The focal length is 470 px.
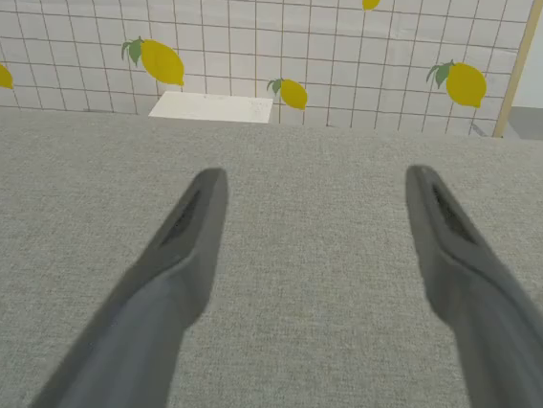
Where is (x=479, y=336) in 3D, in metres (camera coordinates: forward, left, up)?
(0.088, -0.038, -0.024)

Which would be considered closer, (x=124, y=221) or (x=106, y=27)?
(x=124, y=221)

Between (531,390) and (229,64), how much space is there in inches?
35.11

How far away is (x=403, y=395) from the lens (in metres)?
0.215

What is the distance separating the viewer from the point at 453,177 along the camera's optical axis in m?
0.354

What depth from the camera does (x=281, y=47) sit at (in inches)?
34.28

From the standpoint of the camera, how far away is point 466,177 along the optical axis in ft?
1.163

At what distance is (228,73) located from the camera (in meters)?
0.915

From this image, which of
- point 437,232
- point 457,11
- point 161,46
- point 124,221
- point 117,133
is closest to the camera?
point 437,232

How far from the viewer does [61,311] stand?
0.253 m

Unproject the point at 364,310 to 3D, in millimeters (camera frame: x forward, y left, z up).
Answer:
(250, -48, -55)

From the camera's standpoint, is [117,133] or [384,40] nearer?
[117,133]

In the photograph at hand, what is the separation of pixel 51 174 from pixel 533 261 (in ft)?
1.094

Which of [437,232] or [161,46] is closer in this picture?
[437,232]

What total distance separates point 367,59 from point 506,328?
0.855m

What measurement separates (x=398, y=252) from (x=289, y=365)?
0.323ft

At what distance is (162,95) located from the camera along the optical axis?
3.147 ft

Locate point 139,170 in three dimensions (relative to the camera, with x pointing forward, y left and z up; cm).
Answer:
(35.6, 9.9, 2.6)

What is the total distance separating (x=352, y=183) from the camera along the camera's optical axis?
0.343 metres

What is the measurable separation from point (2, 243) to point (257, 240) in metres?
0.154

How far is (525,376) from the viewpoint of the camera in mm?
75

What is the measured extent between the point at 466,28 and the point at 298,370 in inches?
31.12

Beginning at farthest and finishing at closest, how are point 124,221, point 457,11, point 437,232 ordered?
point 457,11
point 124,221
point 437,232
